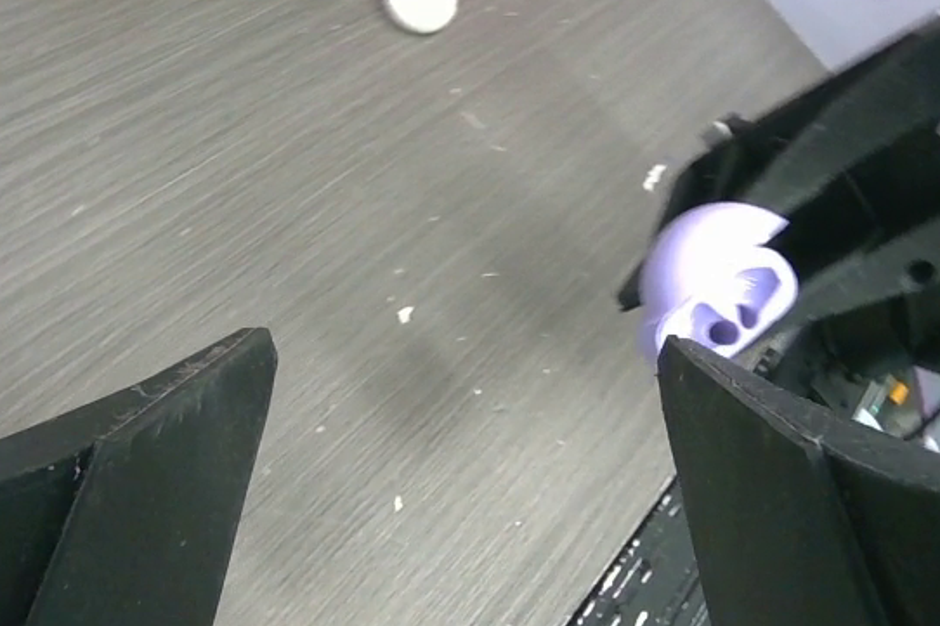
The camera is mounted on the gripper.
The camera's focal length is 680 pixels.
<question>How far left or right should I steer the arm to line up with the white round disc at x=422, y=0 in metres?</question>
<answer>left 0.035</answer>
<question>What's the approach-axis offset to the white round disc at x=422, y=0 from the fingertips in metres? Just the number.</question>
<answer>0.364</answer>
